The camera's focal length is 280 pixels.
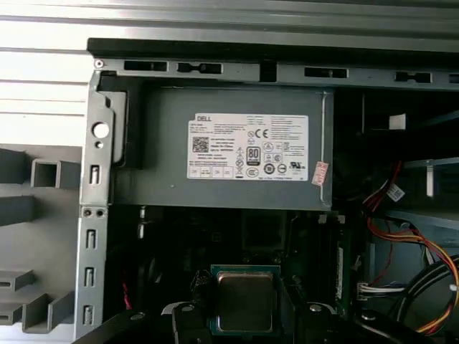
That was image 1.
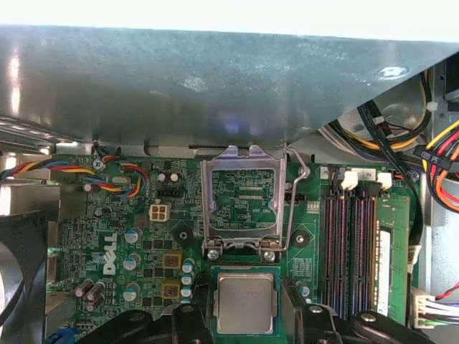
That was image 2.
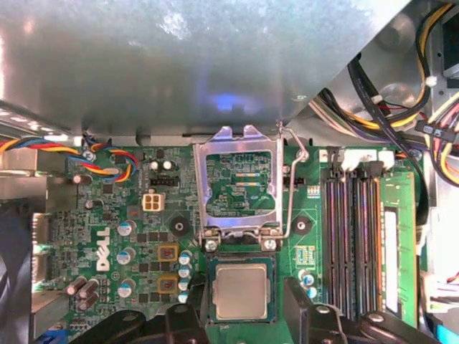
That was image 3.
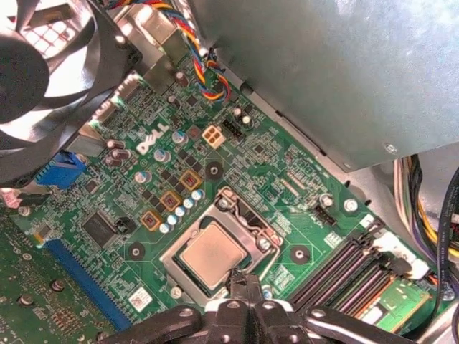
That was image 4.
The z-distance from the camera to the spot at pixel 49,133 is 144 millimetres.
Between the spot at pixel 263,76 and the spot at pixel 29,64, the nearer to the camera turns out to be the spot at pixel 29,64.
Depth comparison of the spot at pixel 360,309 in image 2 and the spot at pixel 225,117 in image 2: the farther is the spot at pixel 360,309 in image 2.
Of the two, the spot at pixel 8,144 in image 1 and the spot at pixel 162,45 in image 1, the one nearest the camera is the spot at pixel 162,45 in image 1.
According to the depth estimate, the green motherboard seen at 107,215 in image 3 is 173 millimetres from the camera.
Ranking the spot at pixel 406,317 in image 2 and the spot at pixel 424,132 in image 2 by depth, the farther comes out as the spot at pixel 424,132 in image 2.
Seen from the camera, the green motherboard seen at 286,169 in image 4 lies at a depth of 184 millimetres.
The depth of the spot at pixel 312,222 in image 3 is 178 millimetres.
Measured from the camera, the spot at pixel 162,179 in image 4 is 194 millimetres away.
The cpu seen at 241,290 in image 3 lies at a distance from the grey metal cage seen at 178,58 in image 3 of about 137 millimetres.
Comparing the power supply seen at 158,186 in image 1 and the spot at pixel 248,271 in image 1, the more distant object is the power supply seen at 158,186 in image 1.
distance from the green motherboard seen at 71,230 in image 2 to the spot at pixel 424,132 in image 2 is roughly 251 millimetres
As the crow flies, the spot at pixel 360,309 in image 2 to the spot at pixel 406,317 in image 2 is 31 millimetres.
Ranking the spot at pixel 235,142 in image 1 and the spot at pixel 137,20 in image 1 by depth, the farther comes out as the spot at pixel 137,20 in image 1.
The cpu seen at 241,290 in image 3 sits 168 millimetres from the camera.
